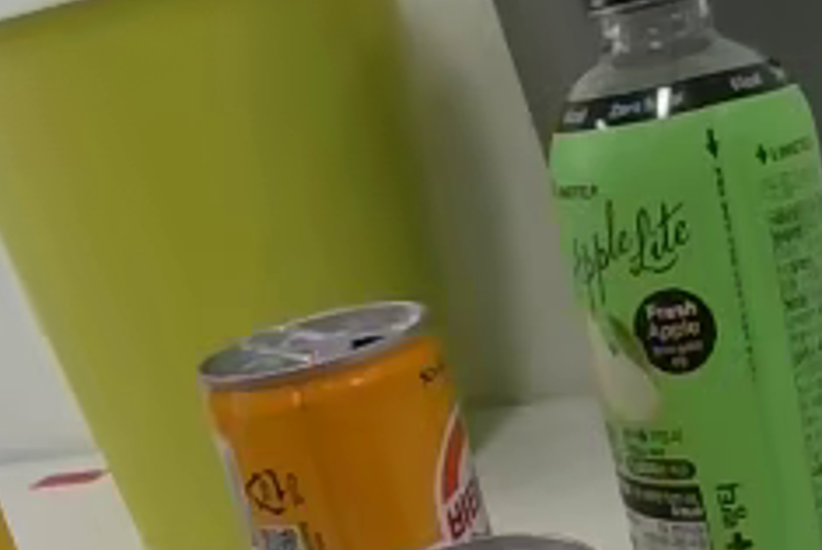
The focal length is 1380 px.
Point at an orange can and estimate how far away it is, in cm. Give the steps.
Position in the image: (334, 443)
Endpoints: (239, 497), (464, 420)
Apparent size = sqrt((464 - 239)^2 + (497 - 420)^2) = 238 px
Physical size ≈ 5.1 cm
Distance from the camera = focal length * physical size / apparent size = 1380 * 5.1 / 238 = 29.6 cm
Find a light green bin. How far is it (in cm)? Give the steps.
Position in the image: (148, 180)
Endpoints: (37, 307), (420, 211)
Apparent size = sqrt((420 - 37)^2 + (307 - 211)^2) = 395 px
Physical size ≈ 16.1 cm
Distance from the camera = focal length * physical size / apparent size = 1380 * 16.1 / 395 = 56.2 cm
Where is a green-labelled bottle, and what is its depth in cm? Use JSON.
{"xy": [694, 218], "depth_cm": 29.9}
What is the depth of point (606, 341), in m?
0.321
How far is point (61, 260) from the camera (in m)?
0.538
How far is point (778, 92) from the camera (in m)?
0.304
